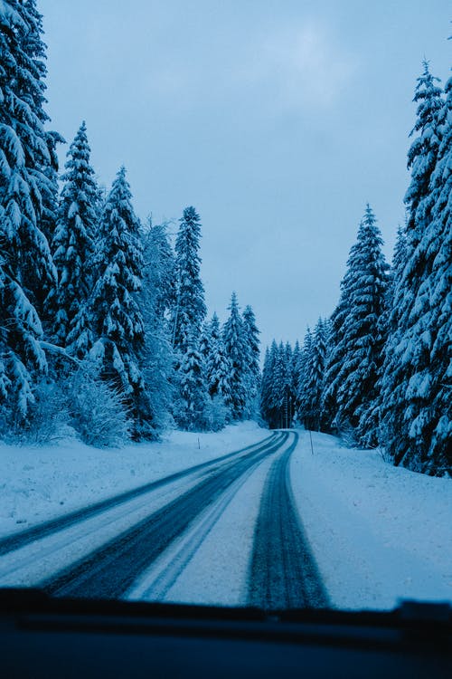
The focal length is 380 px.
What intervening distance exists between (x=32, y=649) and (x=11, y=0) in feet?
57.8

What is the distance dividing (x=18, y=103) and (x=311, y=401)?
46.0 meters

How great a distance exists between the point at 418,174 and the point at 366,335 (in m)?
11.0

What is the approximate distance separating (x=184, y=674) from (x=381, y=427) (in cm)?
1818

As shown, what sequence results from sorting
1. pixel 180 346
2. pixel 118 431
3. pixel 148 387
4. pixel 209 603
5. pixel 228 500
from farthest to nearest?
pixel 180 346, pixel 148 387, pixel 118 431, pixel 228 500, pixel 209 603

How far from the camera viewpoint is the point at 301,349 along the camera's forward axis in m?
78.8

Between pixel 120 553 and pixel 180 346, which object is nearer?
pixel 120 553

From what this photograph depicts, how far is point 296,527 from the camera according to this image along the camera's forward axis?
241 inches

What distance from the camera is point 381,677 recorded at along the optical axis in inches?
46.4

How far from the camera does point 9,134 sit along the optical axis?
11.7 m

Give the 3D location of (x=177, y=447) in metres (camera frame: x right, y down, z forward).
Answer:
(-2.90, 6.47, 22.56)

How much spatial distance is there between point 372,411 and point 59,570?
60.8 feet

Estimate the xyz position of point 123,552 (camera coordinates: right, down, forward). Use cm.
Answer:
(-126, 261, 461)

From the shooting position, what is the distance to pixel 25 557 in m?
4.37

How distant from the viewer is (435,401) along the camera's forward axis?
12016 mm

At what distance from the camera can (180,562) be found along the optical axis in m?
4.26

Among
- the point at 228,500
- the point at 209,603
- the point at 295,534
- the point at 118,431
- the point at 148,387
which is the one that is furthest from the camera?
the point at 148,387

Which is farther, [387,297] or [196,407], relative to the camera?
[196,407]

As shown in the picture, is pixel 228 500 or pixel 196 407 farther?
pixel 196 407

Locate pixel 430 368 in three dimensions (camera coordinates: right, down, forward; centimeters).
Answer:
(686, 95, 1262)

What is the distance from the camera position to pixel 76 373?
1582 cm

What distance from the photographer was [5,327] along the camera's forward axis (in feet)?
40.6

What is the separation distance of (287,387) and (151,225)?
5688 centimetres
